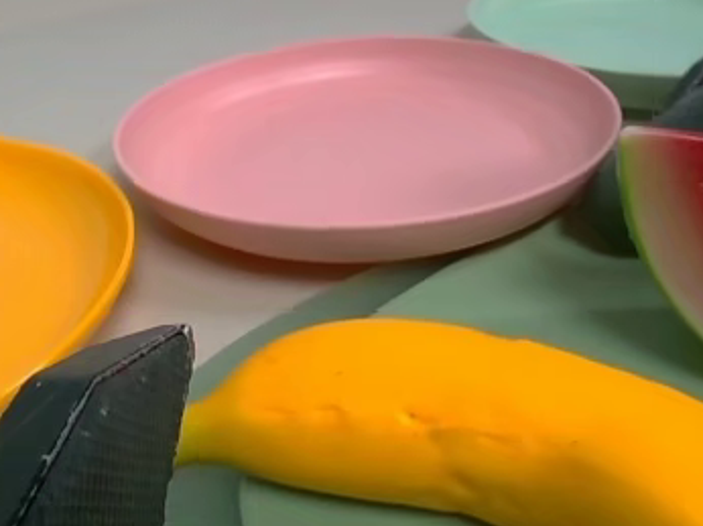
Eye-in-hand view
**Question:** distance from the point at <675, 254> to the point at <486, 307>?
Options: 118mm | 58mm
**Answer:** 58mm

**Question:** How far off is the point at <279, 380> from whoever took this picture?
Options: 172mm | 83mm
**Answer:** 172mm

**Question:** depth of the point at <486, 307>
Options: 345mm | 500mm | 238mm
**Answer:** 238mm

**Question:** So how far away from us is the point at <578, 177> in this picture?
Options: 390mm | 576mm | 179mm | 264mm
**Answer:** 264mm

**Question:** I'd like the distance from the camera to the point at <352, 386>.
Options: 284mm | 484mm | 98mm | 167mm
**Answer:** 167mm

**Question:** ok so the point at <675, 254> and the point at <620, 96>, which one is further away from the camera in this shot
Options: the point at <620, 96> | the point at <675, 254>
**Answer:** the point at <620, 96>

